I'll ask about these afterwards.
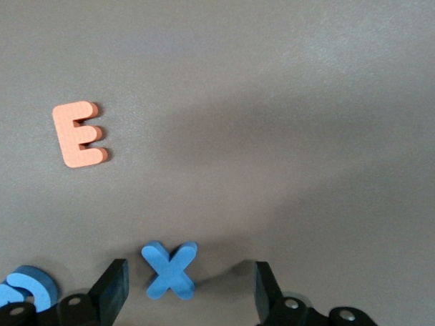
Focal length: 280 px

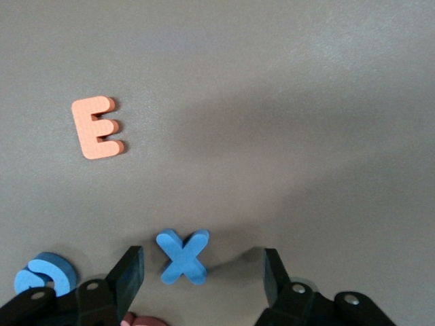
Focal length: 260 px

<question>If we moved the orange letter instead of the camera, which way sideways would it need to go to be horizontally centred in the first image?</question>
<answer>Right</answer>
